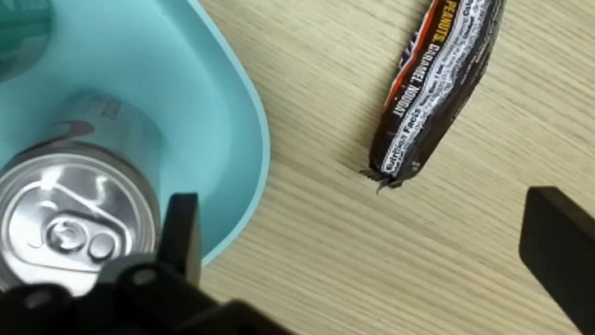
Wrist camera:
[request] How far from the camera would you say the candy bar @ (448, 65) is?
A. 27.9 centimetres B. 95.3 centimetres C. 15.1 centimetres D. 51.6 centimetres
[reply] A
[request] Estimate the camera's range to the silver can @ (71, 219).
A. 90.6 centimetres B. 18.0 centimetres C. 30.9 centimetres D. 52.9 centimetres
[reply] B
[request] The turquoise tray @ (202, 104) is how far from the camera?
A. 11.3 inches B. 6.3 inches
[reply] A
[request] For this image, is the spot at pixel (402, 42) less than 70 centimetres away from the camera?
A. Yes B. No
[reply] A
